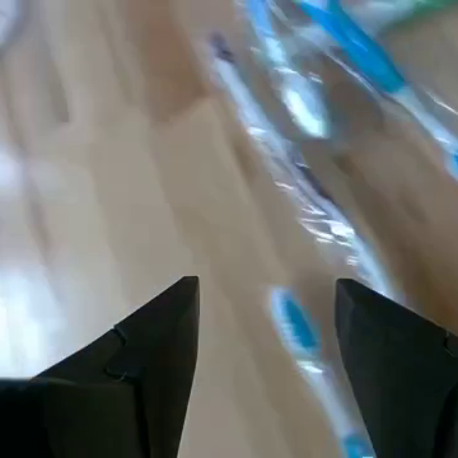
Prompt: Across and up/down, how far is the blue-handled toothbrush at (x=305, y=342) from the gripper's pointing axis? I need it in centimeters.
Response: 2.2 right / 5.2 down

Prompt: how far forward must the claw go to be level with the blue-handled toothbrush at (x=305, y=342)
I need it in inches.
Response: 2.3

